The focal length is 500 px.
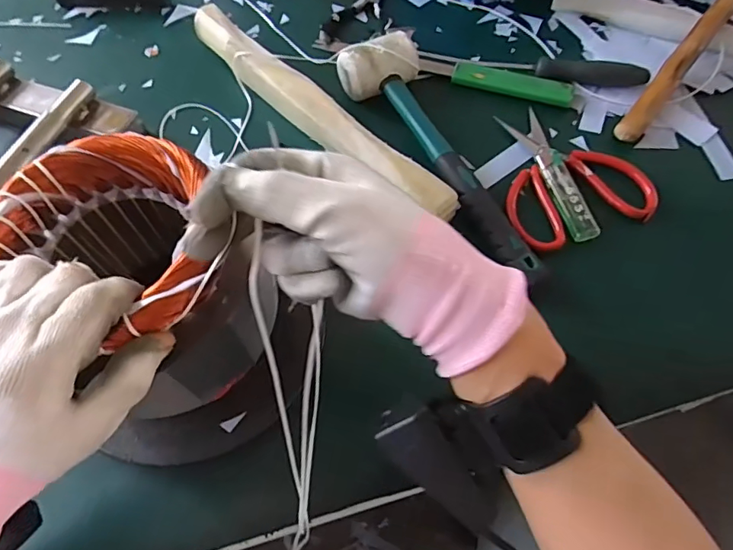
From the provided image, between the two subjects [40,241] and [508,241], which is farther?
[508,241]

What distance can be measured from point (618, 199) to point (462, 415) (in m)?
0.285

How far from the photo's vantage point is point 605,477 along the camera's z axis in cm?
21.3

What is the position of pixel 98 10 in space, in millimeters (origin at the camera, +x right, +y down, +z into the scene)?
(-303, -299, 569)

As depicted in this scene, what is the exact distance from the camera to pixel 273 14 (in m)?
0.567

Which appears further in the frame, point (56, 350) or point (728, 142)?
point (728, 142)

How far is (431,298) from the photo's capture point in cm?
21.7

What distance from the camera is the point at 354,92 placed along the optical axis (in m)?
0.474

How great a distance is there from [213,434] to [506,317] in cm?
22.4

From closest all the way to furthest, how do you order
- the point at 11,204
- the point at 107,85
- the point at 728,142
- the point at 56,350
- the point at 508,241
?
1. the point at 56,350
2. the point at 11,204
3. the point at 508,241
4. the point at 728,142
5. the point at 107,85

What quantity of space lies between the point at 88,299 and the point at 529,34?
0.507m

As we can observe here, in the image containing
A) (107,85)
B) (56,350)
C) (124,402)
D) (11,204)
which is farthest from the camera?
(107,85)

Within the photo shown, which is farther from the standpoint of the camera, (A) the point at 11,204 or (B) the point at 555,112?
(B) the point at 555,112

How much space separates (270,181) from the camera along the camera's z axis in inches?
8.53

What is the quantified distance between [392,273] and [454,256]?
0.089 feet

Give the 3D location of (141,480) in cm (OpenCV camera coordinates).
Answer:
(-15.3, 13.9, 34.1)

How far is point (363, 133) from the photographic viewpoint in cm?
43.1

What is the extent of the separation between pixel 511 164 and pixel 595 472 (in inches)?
11.90

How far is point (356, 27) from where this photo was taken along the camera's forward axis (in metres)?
0.549

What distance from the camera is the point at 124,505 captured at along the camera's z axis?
13.13 inches

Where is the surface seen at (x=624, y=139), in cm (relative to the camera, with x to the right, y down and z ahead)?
(23.3, -12.2, 45.4)

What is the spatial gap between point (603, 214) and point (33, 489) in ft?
1.448

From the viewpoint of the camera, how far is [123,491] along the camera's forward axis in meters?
0.336
